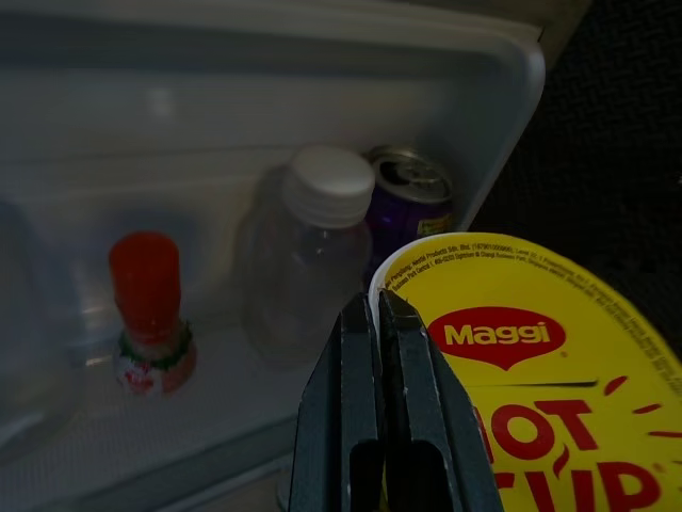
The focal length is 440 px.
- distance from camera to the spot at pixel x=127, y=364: 24.2 centimeters
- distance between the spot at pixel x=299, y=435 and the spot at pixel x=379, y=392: 1.7 centimeters
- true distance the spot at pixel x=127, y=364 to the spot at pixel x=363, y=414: 21.7 centimeters
